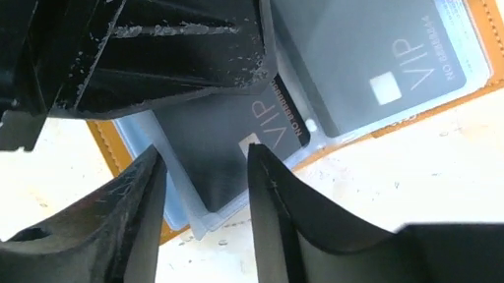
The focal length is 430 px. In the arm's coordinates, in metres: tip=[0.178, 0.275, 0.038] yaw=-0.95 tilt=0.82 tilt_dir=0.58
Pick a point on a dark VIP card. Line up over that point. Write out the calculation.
Dark VIP card: pixel (236, 140)
Going straight down, the gripper lands at: (209, 148)
Error right in the picture ≈ 0.010 m
Error up in the picture ≈ 0.002 m
Picture right, in the arm's axes = (cos(yaw), sin(yaw)) = (cos(-0.95), sin(-0.95)) = (0.582, -0.813)
Picture up, in the arm's axes = (-sin(yaw), cos(yaw)) = (0.813, 0.582)
Move = error right * picture right + error up * picture up = 0.010 * (0.582, -0.813) + 0.002 * (0.813, 0.582) = (0.007, -0.007) m
New position = tip + move = (0.178, 0.275) + (0.007, -0.007) = (0.185, 0.268) m
Distance to move = sqrt(0.007^2 + (-0.007)^2) = 0.010 m
Already lined up (within 0.02 m)? 0.010 < 0.02, so yes
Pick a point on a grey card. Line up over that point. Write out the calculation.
Grey card: pixel (364, 2)
Going straight down, the gripper lands at: (209, 148)
Error right in the picture ≈ 0.055 m
Error up in the picture ≈ 0.053 m
Picture right, in the arm's axes = (cos(yaw), sin(yaw)) = (cos(-0.95), sin(-0.95)) = (0.582, -0.813)
Picture up, in the arm's axes = (-sin(yaw), cos(yaw)) = (0.813, 0.582)
Move = error right * picture right + error up * picture up = 0.055 * (0.582, -0.813) + 0.053 * (0.813, 0.582) = (0.075, -0.014) m
New position = tip + move = (0.178, 0.275) + (0.075, -0.014) = (0.253, 0.261) m
Distance to move = sqrt(0.075^2 + (-0.014)^2) = 0.076 m
Already lined up (within 0.02 m)? 0.076 >= 0.02, so no
